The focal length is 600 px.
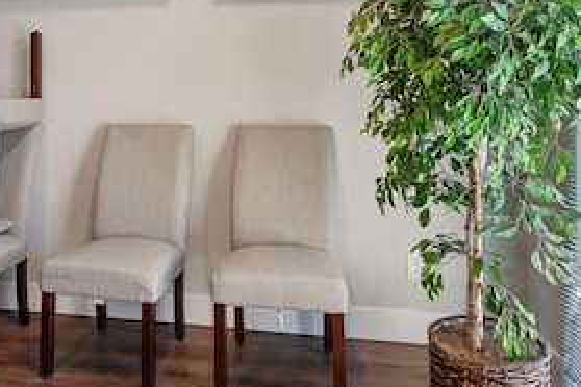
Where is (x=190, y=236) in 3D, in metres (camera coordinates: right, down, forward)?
(-0.50, 0.20, 2.93)

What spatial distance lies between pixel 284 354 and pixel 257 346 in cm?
14

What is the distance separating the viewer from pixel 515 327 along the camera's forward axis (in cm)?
208

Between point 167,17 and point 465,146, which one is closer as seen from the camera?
point 465,146

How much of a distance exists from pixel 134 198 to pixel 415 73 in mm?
1417

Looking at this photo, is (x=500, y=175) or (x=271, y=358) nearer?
(x=500, y=175)

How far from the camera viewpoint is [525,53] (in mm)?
1722

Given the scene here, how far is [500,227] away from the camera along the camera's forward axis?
209 centimetres

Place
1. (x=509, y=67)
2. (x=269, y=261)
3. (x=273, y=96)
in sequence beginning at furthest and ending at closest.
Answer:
(x=273, y=96) → (x=269, y=261) → (x=509, y=67)

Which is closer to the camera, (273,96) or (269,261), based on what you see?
(269,261)

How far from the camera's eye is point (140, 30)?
9.08 ft

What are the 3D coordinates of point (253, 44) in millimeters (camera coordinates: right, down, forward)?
(-183, -705, 2778)

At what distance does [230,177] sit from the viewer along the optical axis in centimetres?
288

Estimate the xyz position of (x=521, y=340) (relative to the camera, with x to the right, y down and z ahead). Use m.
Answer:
(0.67, 0.42, 2.09)

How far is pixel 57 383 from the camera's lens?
232 cm

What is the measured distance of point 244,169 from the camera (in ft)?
8.90

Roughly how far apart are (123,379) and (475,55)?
1732 millimetres

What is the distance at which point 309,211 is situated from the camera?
2.68 meters

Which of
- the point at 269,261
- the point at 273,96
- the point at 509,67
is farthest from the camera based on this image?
the point at 273,96

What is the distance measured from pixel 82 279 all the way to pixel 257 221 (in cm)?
80

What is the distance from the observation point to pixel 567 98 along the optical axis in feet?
5.85

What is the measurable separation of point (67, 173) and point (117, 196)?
15.6 inches

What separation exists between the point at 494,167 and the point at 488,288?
433mm
